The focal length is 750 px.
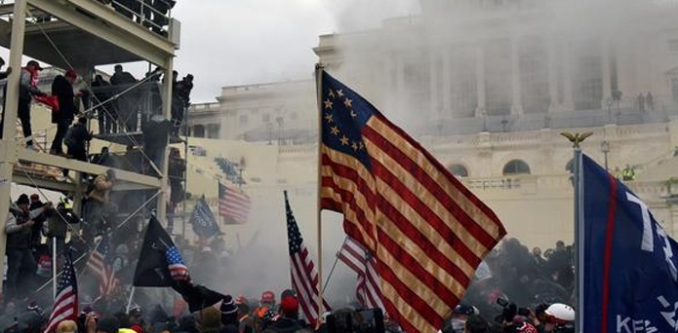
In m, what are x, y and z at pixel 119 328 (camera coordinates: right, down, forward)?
(-1.76, 1.30, 5.99)

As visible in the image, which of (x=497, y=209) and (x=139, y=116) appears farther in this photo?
(x=497, y=209)

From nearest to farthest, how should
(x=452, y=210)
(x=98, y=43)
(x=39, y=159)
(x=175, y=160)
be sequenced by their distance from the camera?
(x=452, y=210), (x=39, y=159), (x=98, y=43), (x=175, y=160)

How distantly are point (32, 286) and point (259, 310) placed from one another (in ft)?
16.2

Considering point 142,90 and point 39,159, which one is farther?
point 142,90

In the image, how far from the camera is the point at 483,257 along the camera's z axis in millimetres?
5353

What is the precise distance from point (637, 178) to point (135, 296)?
2350 centimetres

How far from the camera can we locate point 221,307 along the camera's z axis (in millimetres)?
6835

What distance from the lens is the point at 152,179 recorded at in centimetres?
1357

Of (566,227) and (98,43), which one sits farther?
(566,227)

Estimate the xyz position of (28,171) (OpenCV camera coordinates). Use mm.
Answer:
(-5377, 93, 12901)

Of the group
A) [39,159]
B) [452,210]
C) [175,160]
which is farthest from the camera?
[175,160]

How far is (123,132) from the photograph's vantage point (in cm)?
1405

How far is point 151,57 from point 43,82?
30.4 m

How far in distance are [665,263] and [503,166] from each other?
46.6 m

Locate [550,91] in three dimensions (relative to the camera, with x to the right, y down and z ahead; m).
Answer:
(18.17, -6.49, 64.24)

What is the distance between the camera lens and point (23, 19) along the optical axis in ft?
35.2

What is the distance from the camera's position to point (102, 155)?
13.5 metres

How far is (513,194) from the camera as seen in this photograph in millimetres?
27077

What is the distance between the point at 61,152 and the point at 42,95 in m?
0.97

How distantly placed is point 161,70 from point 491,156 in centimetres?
3840

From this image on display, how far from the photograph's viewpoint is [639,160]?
42959 mm

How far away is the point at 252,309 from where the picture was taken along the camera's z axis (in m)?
8.76
